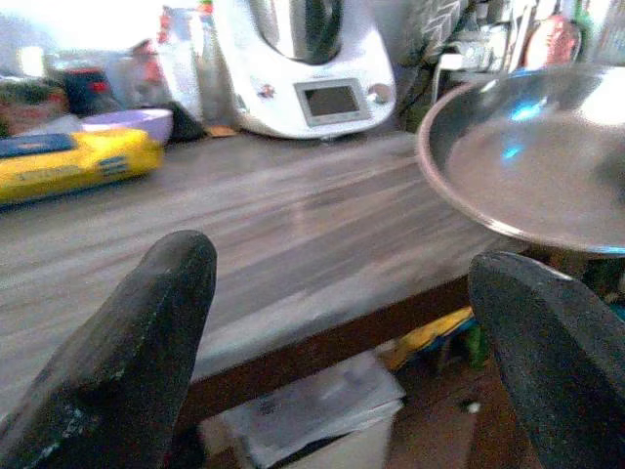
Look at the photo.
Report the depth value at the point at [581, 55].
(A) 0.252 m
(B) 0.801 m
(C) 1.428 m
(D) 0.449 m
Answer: B
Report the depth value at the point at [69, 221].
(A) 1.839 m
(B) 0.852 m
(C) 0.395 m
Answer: C
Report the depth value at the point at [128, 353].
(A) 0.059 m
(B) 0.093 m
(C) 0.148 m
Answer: A
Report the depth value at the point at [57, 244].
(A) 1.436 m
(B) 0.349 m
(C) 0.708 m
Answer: B
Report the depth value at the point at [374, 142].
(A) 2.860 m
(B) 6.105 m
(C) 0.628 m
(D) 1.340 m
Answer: C
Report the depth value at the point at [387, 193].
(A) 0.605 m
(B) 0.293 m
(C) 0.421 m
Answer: C
